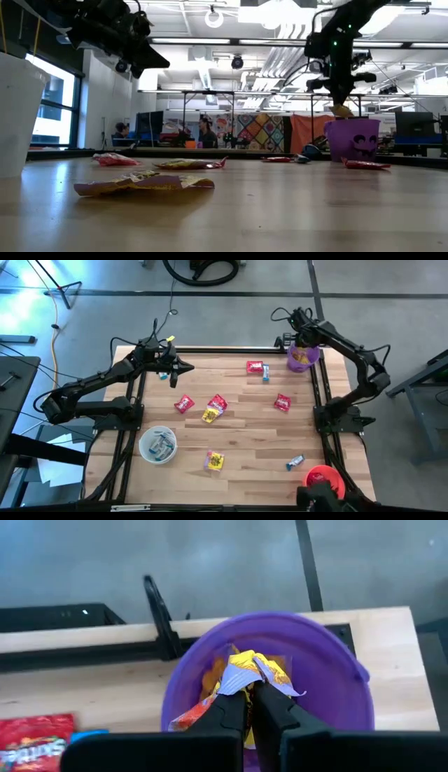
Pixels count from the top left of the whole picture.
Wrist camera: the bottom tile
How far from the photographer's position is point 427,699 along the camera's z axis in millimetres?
296

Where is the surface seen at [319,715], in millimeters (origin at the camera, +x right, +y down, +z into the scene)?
(80, 61, 200)

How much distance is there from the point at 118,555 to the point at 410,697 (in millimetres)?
1286

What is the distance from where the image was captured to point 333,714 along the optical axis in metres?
0.189

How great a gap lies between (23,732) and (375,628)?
42.7 centimetres

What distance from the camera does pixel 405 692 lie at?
0.959 ft

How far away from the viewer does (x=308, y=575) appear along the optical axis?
126.6 centimetres

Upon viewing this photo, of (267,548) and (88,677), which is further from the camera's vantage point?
(267,548)

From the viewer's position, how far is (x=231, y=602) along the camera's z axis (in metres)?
1.181

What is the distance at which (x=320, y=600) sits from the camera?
1.247 metres

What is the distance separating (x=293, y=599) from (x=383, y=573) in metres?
0.599

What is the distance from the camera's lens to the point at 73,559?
1.121 m

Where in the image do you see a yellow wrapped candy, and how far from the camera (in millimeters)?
(245, 673), 96 millimeters

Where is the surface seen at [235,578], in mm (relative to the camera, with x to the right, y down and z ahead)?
(38, -356, 1207)

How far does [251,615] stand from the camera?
16.6cm

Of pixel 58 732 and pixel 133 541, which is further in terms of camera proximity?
pixel 133 541

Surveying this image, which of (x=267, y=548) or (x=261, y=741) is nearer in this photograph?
(x=261, y=741)

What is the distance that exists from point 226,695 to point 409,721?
31.5 cm
